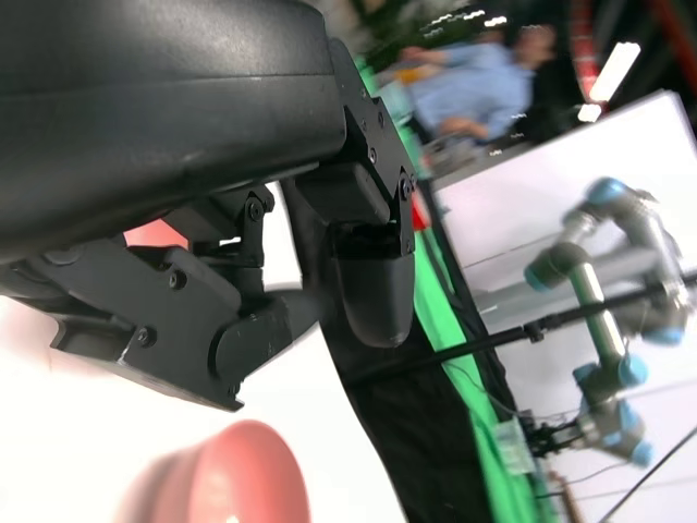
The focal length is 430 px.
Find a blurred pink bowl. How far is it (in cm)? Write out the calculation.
Location: (223, 479)
Edge pixels: (144, 471), (301, 471)
Size in the image = 301 - 144 = 157 px
True size: about 10.2 cm
Distance from the camera = focal length * true size / size in the image = 430 * 10.2 / 157 = 27.9 cm
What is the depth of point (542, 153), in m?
2.052
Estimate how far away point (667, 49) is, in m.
3.494
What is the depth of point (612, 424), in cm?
121.0
